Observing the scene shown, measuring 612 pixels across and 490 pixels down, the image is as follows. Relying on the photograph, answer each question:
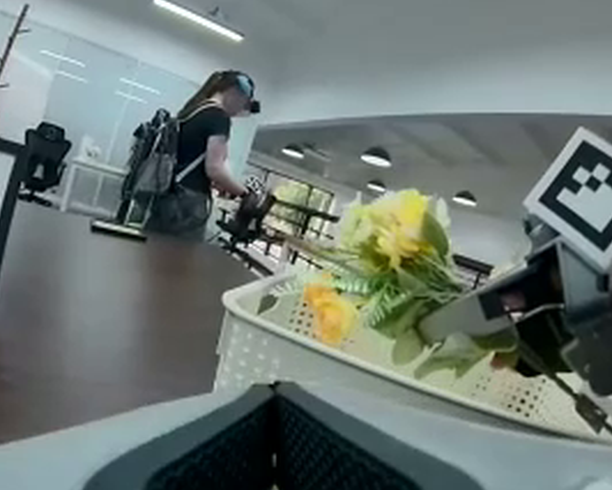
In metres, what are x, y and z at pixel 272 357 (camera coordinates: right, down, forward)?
(-0.022, 0.076, 0.230)

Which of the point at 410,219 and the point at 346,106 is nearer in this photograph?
the point at 410,219

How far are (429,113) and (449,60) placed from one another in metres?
0.532

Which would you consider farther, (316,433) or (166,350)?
(166,350)

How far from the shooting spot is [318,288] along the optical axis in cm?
27.8

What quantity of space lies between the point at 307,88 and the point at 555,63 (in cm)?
312.2

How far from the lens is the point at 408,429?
0.084 metres

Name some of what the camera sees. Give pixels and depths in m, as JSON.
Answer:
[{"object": "flowers", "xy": [389, 247], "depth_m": 0.289}]

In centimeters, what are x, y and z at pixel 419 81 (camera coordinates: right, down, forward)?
(112.3, -155.8, 308.4)

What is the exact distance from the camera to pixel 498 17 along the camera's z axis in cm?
243.9

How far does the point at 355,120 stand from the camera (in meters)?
3.795

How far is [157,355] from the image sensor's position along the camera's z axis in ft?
1.309

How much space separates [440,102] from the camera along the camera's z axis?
113.72 inches

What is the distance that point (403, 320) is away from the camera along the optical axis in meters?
0.282

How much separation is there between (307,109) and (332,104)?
508 mm

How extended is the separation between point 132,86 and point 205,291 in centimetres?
470.4

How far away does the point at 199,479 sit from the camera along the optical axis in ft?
0.232

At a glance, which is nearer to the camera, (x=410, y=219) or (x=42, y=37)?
(x=410, y=219)
